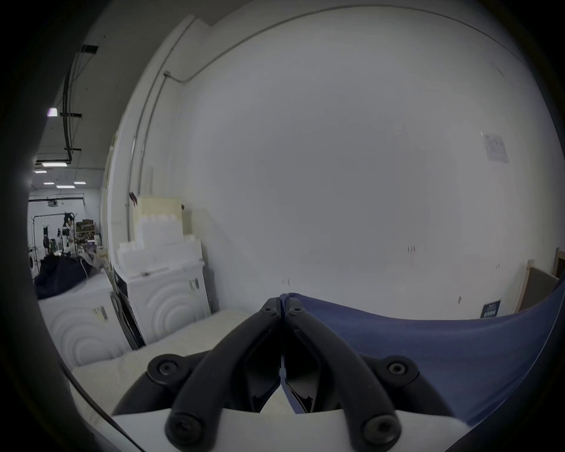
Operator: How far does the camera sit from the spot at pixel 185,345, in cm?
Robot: 59.2
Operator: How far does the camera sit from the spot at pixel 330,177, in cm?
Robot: 75.6
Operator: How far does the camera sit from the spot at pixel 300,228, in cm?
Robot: 84.5
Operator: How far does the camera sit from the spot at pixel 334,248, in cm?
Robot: 76.7
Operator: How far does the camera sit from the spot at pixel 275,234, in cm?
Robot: 91.2
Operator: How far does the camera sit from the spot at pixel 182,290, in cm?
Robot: 88.7
